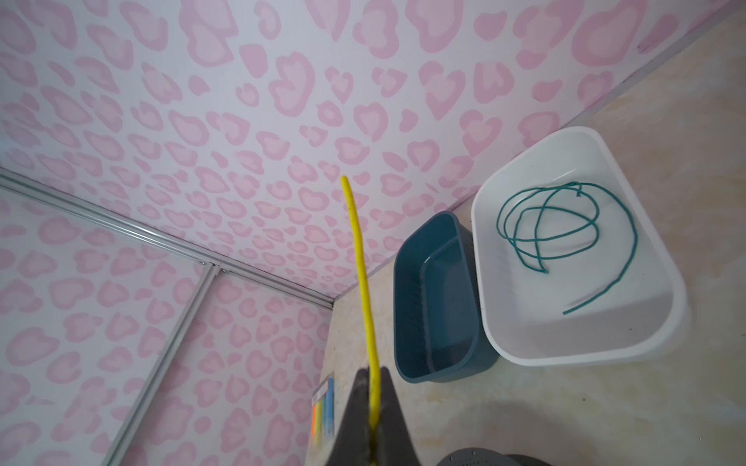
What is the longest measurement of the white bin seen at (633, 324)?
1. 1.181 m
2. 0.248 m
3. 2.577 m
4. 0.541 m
2.
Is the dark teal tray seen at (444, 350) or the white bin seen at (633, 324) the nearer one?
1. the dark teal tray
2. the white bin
2.
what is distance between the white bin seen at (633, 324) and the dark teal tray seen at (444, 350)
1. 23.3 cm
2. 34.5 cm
1.
